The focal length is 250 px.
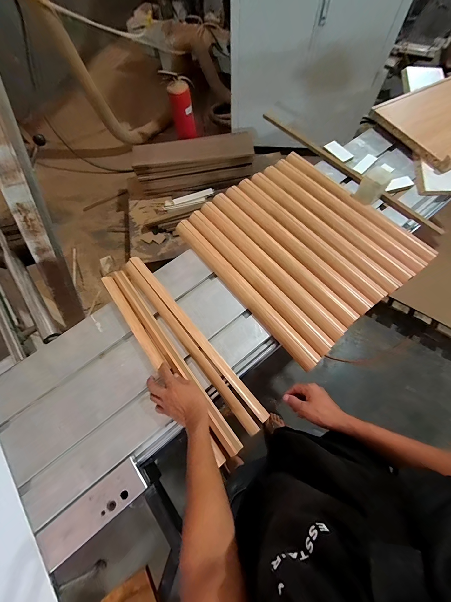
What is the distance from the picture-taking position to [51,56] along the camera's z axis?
153.7 cm

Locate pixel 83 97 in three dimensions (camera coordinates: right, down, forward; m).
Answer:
(-0.971, -1.395, 1.736)

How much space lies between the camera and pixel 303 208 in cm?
77.4

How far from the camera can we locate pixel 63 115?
72.64 inches

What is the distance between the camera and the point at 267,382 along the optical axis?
55.08 inches

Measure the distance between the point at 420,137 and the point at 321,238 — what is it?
50.33 inches

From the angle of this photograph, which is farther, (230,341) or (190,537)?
(230,341)

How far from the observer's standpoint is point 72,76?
1.633 metres

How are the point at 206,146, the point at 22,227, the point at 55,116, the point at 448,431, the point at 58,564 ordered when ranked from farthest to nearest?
the point at 55,116 → the point at 206,146 → the point at 448,431 → the point at 22,227 → the point at 58,564

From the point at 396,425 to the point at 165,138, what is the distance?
8.916 feet

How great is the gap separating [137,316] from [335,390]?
1187mm

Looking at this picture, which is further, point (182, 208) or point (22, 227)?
point (182, 208)

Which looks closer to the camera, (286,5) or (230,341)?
(230,341)

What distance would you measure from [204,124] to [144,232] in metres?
1.119

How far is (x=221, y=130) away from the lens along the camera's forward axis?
2.142 m

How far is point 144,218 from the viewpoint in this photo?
172.5 centimetres

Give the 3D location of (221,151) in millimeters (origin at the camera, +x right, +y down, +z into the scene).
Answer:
(-24, -979, 1660)

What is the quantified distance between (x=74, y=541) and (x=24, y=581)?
0.083 meters

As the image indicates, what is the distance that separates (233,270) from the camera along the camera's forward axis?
70.7 cm

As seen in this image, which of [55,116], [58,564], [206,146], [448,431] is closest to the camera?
[58,564]

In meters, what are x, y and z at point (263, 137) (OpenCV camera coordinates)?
(0.285, -1.242, 1.922)

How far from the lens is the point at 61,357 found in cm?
65.1

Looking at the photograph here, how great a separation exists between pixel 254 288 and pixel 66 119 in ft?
7.079
